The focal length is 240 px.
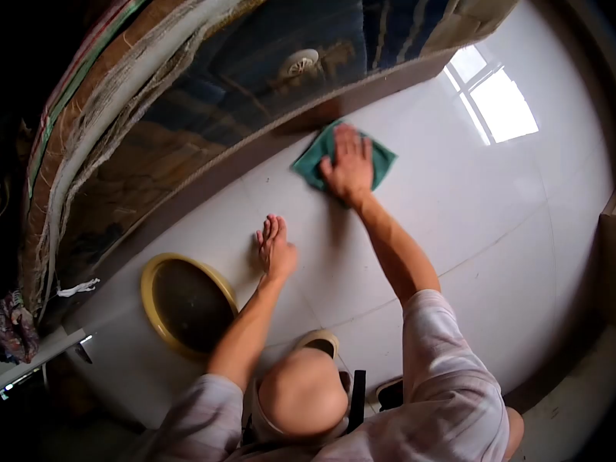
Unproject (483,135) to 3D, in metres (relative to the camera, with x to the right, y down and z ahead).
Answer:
(2.169, -1.143, 2.130)

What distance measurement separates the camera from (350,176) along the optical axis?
1.602 ft

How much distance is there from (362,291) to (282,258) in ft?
0.75

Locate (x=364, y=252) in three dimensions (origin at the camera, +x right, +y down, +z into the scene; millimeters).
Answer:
(136, 53, 558)

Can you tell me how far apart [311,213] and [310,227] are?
34 mm

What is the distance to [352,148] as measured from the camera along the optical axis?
1.640ft

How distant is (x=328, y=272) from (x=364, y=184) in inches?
9.13

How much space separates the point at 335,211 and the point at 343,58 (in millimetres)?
387

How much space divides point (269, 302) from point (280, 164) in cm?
32.3

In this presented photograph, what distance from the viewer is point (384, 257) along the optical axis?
1.315 ft

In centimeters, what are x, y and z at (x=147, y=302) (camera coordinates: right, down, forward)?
(-48.0, 21.9, 56.5)

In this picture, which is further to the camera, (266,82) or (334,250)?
(334,250)

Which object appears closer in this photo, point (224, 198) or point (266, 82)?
point (266, 82)

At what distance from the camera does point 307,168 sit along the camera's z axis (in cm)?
53.3

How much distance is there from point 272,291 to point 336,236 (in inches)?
8.22

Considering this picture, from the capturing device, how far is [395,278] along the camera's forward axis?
1.216 feet

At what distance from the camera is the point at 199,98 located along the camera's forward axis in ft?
0.49

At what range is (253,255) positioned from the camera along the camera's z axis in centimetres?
60.1

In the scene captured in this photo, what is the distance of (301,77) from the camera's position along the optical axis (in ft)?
0.63

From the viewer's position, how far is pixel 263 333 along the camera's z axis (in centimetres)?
37.3
